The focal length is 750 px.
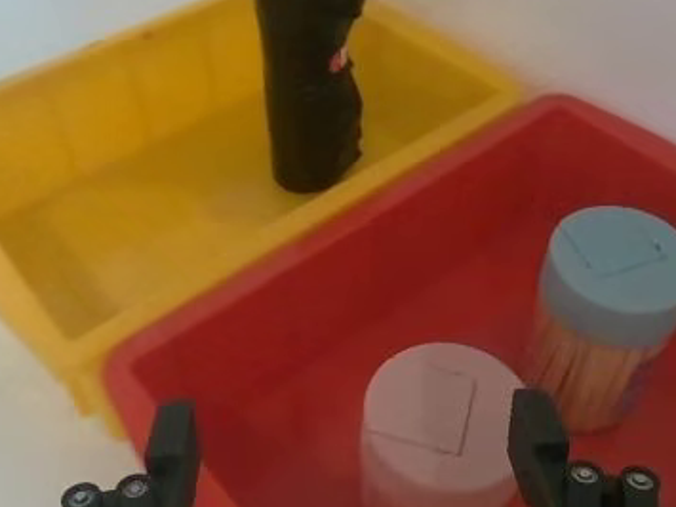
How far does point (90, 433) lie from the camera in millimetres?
310

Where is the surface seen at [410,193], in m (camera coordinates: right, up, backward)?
(0.029, 0.024, -0.306)

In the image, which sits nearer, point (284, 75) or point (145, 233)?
point (284, 75)

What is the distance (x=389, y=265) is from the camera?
0.324 meters

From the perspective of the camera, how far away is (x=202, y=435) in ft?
0.979

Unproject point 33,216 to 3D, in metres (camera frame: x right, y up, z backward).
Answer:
(-0.161, 0.020, -0.393)

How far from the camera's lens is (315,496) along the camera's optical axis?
287mm

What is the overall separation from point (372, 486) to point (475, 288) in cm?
15.2

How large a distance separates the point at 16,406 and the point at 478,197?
22.3 cm

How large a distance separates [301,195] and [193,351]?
15.5 cm

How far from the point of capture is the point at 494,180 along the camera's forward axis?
342 mm

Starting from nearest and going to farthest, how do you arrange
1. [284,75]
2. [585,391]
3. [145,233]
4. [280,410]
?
[585,391] → [280,410] → [284,75] → [145,233]

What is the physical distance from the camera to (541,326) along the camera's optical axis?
0.281 m

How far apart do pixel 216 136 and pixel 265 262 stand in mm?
180

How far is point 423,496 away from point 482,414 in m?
0.029

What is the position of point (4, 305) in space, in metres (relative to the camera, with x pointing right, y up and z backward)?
(-0.120, -0.019, -0.267)

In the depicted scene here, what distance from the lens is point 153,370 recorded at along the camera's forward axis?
256 mm

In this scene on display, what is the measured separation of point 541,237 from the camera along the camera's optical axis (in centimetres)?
38.0

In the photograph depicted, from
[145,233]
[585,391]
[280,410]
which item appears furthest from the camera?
[145,233]

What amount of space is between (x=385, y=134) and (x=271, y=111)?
7.6 centimetres

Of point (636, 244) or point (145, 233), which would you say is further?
point (145, 233)

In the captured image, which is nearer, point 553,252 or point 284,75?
point 553,252

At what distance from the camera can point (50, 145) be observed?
1.273ft
